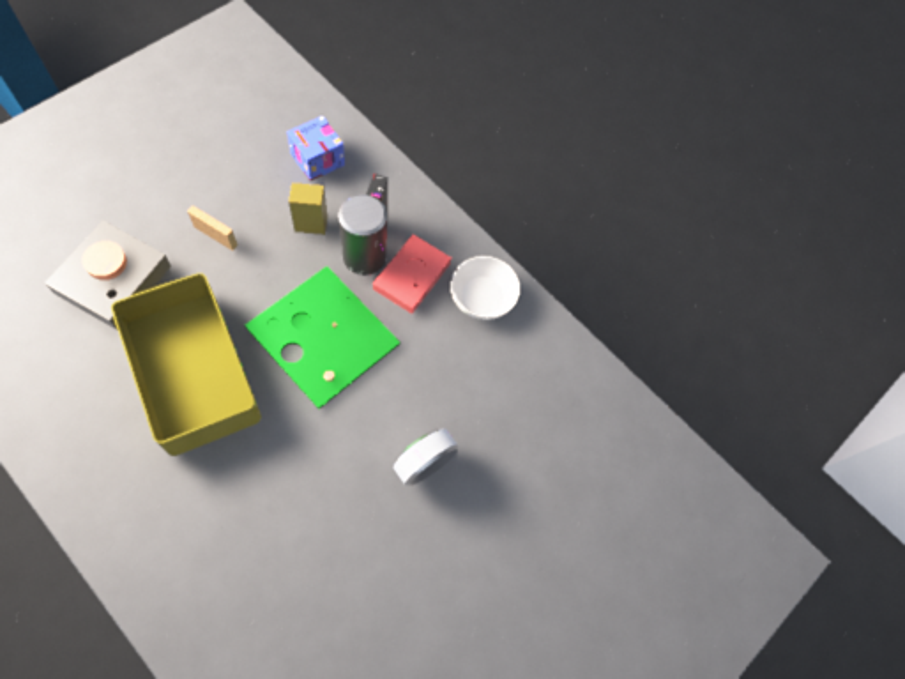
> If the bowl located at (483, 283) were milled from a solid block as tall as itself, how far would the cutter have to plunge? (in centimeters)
~2.9 cm.
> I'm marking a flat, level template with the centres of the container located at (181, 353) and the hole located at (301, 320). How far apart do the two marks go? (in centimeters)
~16.5 cm.
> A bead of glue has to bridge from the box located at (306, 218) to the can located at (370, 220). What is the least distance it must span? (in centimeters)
~3.9 cm.
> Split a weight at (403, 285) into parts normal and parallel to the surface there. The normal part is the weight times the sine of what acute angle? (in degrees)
~89°.
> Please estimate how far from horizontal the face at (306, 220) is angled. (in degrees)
~90°.
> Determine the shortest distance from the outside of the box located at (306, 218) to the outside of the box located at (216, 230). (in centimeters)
~8.6 cm.
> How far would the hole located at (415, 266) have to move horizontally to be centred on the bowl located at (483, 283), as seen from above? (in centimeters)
~10.9 cm.
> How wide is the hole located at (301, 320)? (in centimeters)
~2.9 cm.
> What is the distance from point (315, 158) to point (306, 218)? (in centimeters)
~10.4 cm.
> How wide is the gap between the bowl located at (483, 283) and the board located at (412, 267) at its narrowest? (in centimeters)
~2.1 cm.
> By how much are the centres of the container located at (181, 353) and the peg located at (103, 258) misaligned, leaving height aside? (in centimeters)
~19.7 cm.
